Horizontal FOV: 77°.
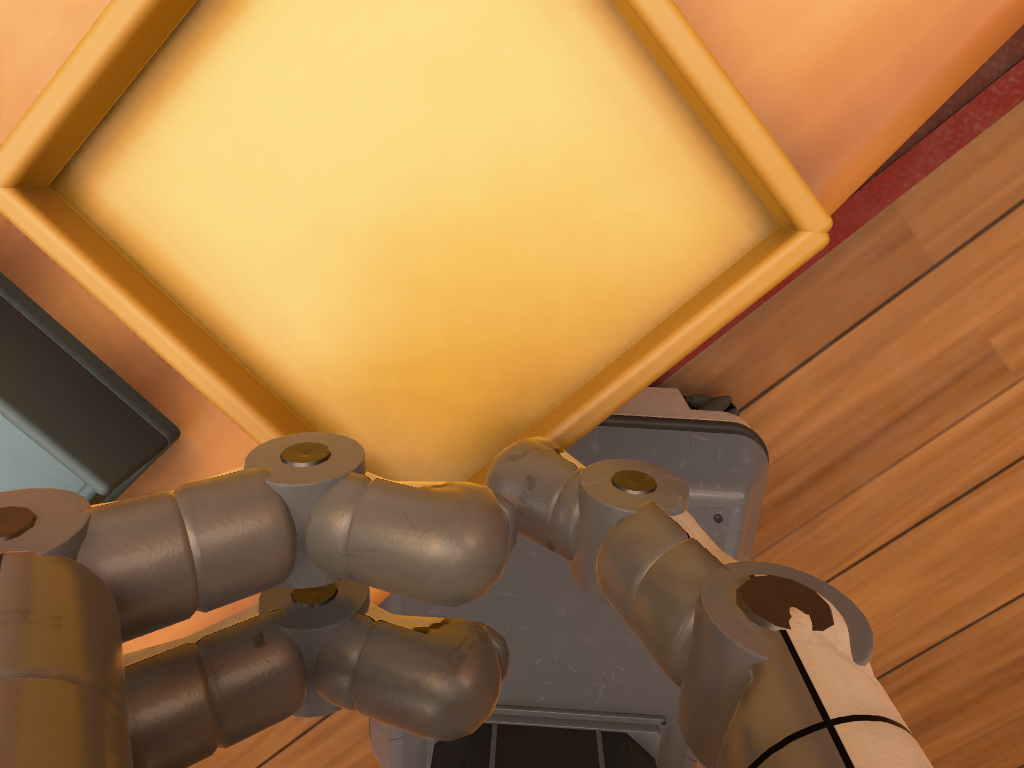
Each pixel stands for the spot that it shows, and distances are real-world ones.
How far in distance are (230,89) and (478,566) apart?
0.342 feet

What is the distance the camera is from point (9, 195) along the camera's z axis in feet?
0.397

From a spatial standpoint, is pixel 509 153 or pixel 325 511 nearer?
pixel 325 511

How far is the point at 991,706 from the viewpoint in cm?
109.9

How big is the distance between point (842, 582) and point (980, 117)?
26.94 inches

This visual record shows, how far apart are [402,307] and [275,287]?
2.7cm

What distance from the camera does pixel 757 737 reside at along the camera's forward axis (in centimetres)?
6.4

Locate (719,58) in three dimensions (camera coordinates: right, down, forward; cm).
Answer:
(4.0, -6.3, 12.5)

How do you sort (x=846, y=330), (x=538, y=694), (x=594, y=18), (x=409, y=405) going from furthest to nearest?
(x=846, y=330) > (x=538, y=694) > (x=409, y=405) > (x=594, y=18)

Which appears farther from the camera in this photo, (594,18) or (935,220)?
(935,220)

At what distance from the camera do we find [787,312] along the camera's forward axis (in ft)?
2.906

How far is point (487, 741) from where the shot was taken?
0.762 meters

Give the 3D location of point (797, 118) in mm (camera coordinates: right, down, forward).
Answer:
(56, -53, 128)

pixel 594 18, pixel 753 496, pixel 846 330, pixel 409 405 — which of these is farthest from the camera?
pixel 846 330

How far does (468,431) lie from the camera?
147 millimetres

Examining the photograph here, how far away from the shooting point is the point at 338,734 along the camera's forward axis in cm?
117.3

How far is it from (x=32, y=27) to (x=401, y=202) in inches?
3.13

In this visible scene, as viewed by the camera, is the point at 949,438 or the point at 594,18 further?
the point at 949,438

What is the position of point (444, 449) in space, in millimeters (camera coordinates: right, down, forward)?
(-16, 15, 149)

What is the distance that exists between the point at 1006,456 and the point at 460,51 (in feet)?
3.661

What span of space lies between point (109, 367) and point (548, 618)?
0.678 meters

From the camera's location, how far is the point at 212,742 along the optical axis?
0.274 feet

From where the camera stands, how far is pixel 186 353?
0.429 feet
